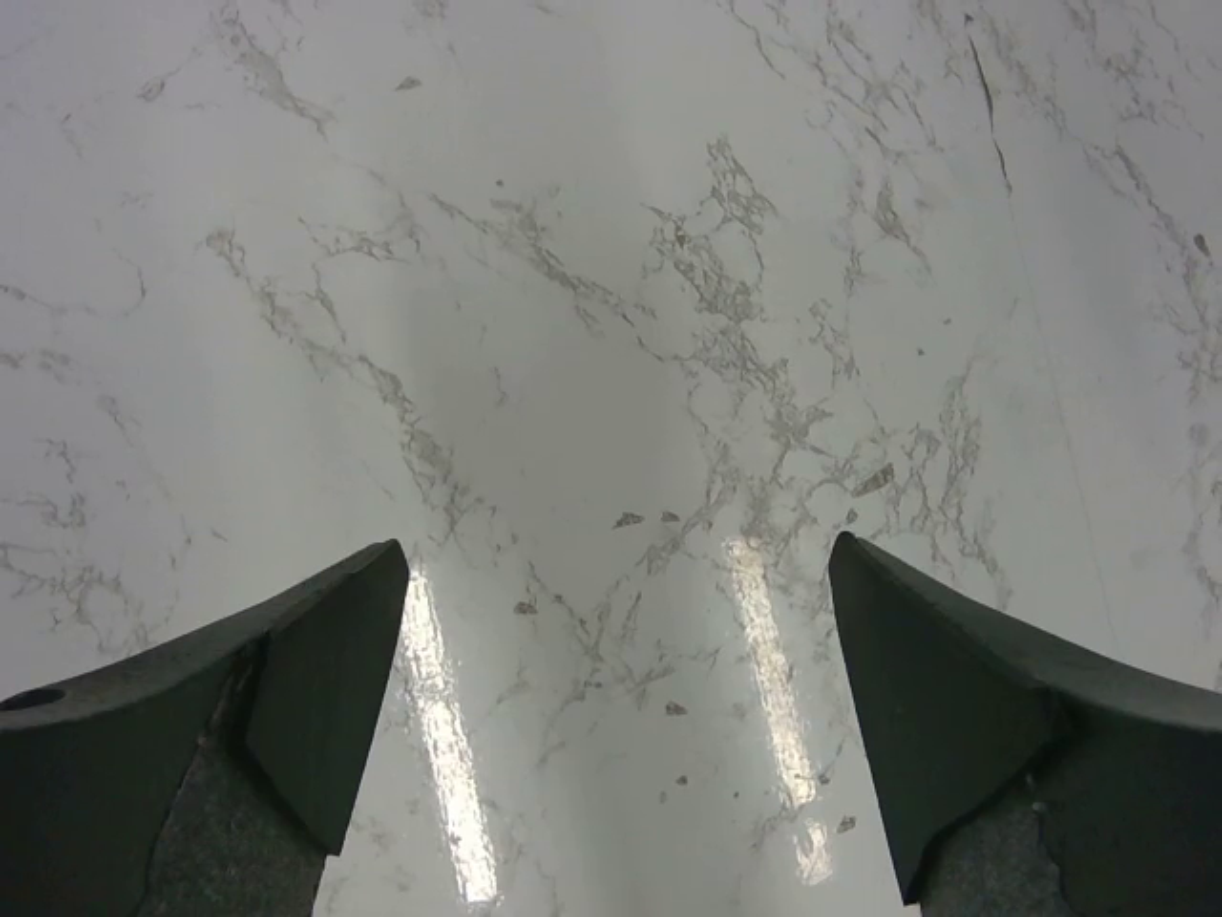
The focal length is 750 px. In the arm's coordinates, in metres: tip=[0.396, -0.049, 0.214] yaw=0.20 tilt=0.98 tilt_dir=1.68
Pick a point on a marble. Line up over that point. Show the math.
Marble: at (604, 304)
Spot straight below the gripper: (557, 544)
Gap right in the image ≈ 0.021 m
Gap up in the image ≈ 0.113 m
Image right, in the arm's axes = (cos(yaw), sin(yaw)) = (cos(0.20), sin(0.20)) = (0.980, 0.199)
Image up, in the arm's axes = (-sin(yaw), cos(yaw)) = (-0.199, 0.980)
Move = gap right × image right + gap up × image up = 0.021 × (0.980, 0.199) + 0.113 × (-0.199, 0.980) = (-0.002, 0.115) m
New position = tip + move = (0.396, -0.049) + (-0.002, 0.115) = (0.394, 0.066) m
Distance to move = √((-0.002)² + 0.115²) = 0.115 m
Lined up to begin with (within 0.02 m)? 0.115 ≥ 0.02, so no
